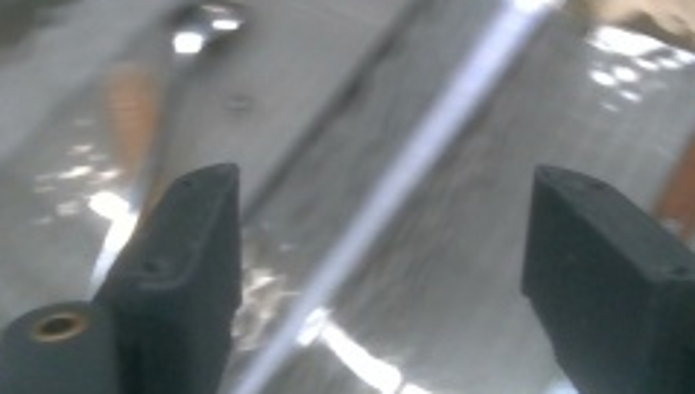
Seen from the camera, which is farther off, point column 445, row 328 or point column 56, row 369?
Options: point column 445, row 328 | point column 56, row 369
point column 445, row 328
Let me know the depth of point column 159, row 167.
Options: 10.6 inches | 6.1 inches | 18.6 inches
10.6 inches
Range to point column 164, row 21?
Options: 23.1 inches | 3.6 inches | 6.7 inches | 12.4 inches
12.4 inches
Could you figure out which of point column 690, row 340 and point column 512, row 267 is farther away?
Options: point column 512, row 267 | point column 690, row 340
point column 512, row 267
How far away does point column 667, row 383 sit from the point where this was shot?
Options: 5.6 inches | 2.9 inches
2.9 inches
How far does point column 164, row 21 sit from point column 159, row 167?
Options: 6.5 inches | 11.8 inches | 3.5 inches
3.5 inches
